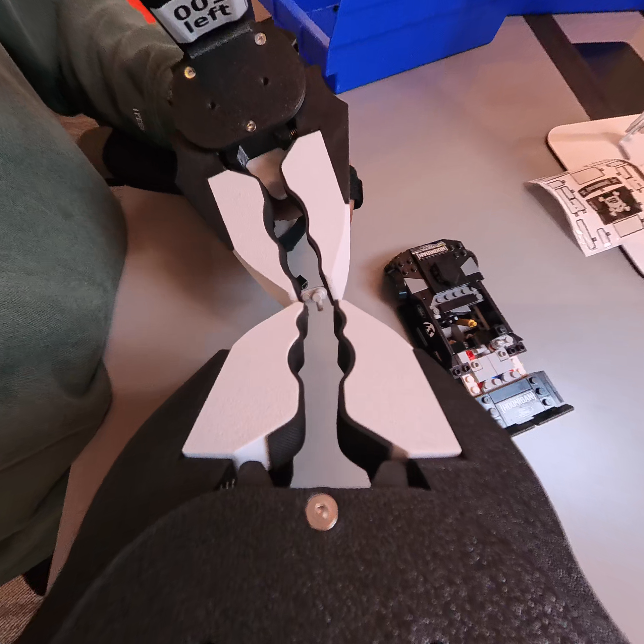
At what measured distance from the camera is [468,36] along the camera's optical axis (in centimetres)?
36.4

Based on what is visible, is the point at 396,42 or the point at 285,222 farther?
the point at 396,42

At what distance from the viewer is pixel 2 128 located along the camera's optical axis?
15.8 cm

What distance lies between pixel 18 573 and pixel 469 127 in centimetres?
61.5

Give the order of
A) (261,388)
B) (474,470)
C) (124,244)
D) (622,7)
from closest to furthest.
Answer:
(474,470)
(261,388)
(124,244)
(622,7)

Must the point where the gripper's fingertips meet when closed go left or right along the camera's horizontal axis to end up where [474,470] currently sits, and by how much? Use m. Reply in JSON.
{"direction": "right", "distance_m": 0.034}

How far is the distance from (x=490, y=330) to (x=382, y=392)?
17.0 centimetres

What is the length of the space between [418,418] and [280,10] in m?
0.499

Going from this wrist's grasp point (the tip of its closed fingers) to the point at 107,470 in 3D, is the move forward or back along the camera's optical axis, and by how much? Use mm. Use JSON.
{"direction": "forward", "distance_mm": 49}

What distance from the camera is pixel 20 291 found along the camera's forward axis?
159 mm

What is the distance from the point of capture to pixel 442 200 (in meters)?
0.290

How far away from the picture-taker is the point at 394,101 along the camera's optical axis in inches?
13.58

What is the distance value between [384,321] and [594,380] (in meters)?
0.179

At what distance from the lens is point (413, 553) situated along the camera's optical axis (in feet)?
0.145

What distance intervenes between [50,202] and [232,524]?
243mm

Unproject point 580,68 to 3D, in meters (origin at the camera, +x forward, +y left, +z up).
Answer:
(0.378, -0.361, 0.355)

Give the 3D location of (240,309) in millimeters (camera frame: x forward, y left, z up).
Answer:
(240, 72, 11)

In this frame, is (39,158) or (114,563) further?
(39,158)

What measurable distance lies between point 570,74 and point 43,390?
67.2cm

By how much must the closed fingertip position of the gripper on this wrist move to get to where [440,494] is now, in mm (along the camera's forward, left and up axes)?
(-89, -25, -44)

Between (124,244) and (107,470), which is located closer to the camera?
(107,470)

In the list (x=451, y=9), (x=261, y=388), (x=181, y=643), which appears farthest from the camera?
(x=451, y=9)

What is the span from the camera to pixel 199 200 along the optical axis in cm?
15.1

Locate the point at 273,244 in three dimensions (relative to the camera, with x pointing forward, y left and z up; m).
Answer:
(0.150, 0.027, 0.043)

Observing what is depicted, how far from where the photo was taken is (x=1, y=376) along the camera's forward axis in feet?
0.482

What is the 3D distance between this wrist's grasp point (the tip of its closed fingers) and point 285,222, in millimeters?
157

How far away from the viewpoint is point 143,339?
22.8 cm
